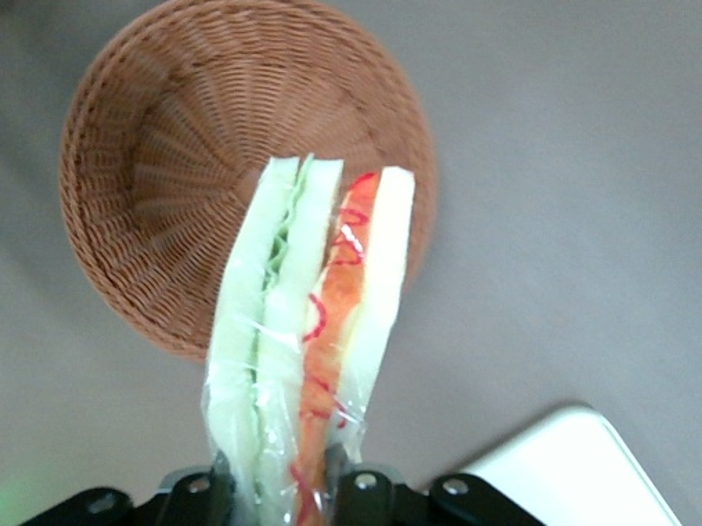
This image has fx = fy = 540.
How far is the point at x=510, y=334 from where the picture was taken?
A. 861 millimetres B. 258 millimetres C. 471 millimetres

C

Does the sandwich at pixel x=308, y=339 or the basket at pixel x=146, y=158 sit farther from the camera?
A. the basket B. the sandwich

A

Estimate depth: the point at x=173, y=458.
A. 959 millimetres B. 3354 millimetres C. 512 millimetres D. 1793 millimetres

C

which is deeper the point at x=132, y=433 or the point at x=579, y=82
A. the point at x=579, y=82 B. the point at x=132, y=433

B

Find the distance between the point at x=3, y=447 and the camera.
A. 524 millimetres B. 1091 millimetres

A

